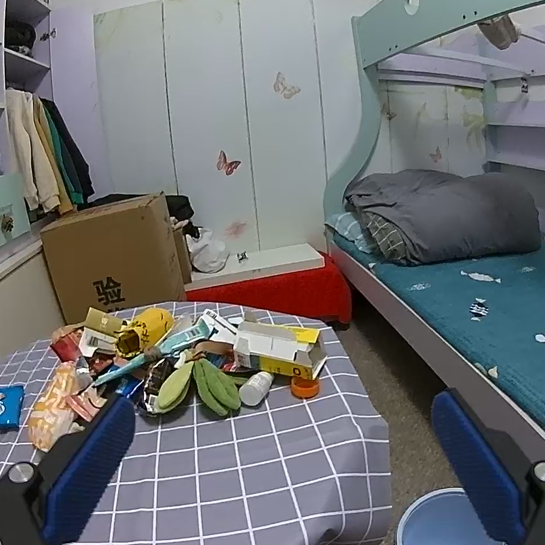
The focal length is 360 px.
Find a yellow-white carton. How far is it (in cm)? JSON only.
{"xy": [279, 350], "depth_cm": 38.4}
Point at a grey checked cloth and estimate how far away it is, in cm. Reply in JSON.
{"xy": [219, 488], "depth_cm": 27.3}
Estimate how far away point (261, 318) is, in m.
0.554
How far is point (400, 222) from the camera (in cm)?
142.5
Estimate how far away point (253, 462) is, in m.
0.298
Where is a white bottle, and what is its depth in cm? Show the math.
Position in the image: (256, 388)
Edges: (241, 404), (271, 374)
Size in pixels = sqrt((271 - 241)^2 + (404 - 374)^2) = 42 px
Real size ≈ 4.6 cm
Distance = focal length * real size / size in pixels = 360 * 4.6 / 42 = 39.4 cm
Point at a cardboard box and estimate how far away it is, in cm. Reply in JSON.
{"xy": [113, 258], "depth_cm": 116.7}
